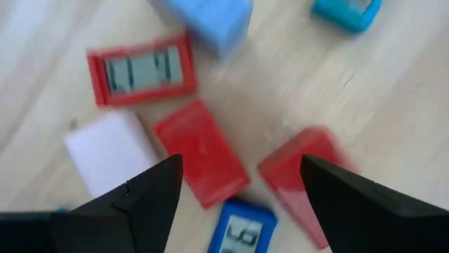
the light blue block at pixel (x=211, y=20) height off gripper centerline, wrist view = 0.065 m up
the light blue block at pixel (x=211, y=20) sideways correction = 0.016 m to the left
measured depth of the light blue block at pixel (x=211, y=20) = 0.102 m
